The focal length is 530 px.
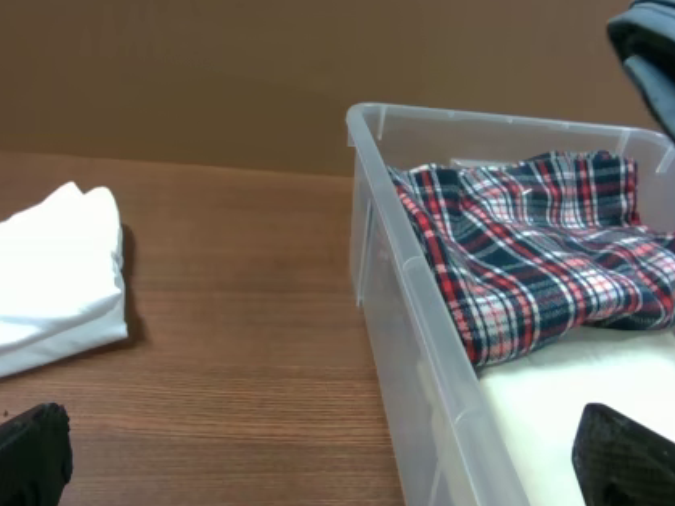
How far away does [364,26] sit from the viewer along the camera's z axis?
0.513m

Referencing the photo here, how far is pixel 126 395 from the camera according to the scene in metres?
0.303

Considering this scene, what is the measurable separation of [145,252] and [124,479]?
0.211 meters

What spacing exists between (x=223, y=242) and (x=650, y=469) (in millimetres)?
409

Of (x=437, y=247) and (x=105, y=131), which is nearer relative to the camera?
(x=437, y=247)

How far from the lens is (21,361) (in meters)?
0.298

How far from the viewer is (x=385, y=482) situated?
0.276 m

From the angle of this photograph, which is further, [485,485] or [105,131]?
[105,131]

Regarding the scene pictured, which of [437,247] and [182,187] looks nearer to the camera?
[437,247]

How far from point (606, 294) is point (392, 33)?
34.3 cm

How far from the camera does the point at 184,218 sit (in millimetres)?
483

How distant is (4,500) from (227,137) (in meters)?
0.522

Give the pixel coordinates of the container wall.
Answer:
(414,355)

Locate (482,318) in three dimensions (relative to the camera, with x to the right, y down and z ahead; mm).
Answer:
(76, 34, 277)

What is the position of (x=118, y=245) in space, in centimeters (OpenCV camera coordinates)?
(-15.6, -0.5, 36.8)

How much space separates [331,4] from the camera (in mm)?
499

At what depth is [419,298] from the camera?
0.196 m

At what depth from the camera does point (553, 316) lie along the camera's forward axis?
11.38 inches
